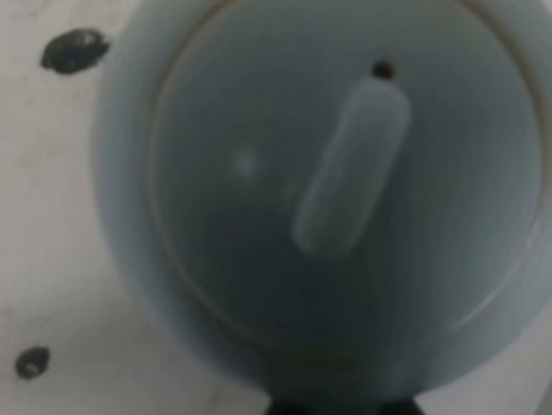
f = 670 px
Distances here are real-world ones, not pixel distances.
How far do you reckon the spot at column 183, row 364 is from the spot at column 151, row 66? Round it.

Roughly 4 inches.

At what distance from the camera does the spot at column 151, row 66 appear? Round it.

Roughly 7 inches.

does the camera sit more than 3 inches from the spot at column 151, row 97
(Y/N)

Y.

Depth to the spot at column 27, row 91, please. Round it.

Roughly 6 inches.

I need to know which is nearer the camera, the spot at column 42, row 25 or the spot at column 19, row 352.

The spot at column 42, row 25.

